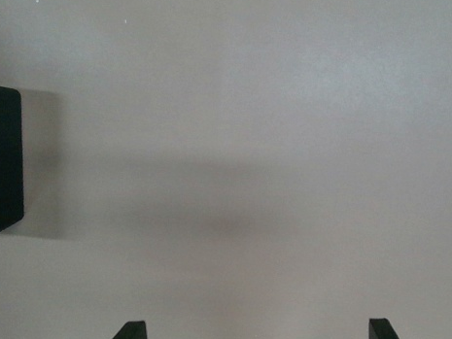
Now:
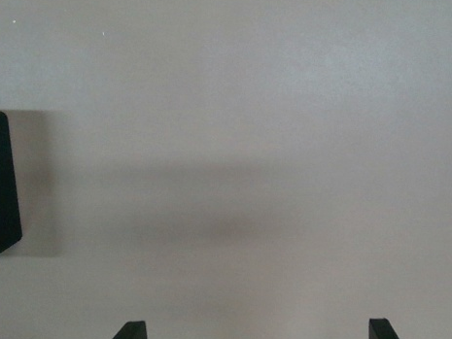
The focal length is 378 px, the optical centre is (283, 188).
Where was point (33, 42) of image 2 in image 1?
[54, 23]
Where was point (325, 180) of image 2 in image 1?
[331, 186]
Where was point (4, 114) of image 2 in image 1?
[18, 92]
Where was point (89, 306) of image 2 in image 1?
[84, 291]
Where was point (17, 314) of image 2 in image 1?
[11, 293]
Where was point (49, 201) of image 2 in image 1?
[54, 183]
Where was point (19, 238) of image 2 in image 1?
[21, 217]
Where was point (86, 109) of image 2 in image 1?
[100, 94]
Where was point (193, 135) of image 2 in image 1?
[205, 130]
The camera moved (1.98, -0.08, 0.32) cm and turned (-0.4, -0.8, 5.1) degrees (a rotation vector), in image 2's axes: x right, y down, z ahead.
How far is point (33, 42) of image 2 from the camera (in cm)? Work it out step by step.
Match in image 1: (54, 23)
Lens distortion: small
Without the rotation = (54, 23) rotated by (0.4, 0.8, -5.1) degrees = (47, 42)
Disparity in x = 47 - 33 = 14 px
Pixels from centre = 47 - 283 = -236 px
Depth = (focal length * move right - pixels from centre * move ahead) / disparity = (378 * 1.98 - (-236) * 0.32) / 14 = (748.44 - (-75.52)) / 14 = 823.96 / 14 = 58.9 cm
